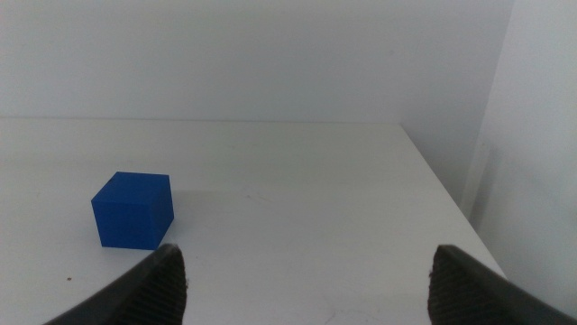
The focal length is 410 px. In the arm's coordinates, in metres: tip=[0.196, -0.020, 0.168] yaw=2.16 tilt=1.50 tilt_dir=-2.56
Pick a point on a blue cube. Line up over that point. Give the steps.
Blue cube: pixel (132, 209)
Going straight down, the gripper lands: below the image
Offset right in the image: about -0.137 m
Offset up in the image: about 0.207 m
Image right, in the arm's axes = (cos(yaw), sin(yaw)) = (cos(2.16), sin(2.16)) = (-0.556, 0.831)
Image up, in the arm's axes = (-sin(yaw), cos(yaw)) = (-0.831, -0.556)
Move = offset right * image right + offset up * image up = -0.137 * (-0.556, 0.831) + 0.207 * (-0.831, -0.556) = (-0.096, -0.229) m
New position = tip + move = (0.196, -0.020) + (-0.096, -0.229) = (0.100, -0.249) m
Distance to move = sqrt((-0.096)^2 + (-0.229)^2) = 0.248 m
Lined up before moving (within 0.02 m)? 0.248 >= 0.02, so no
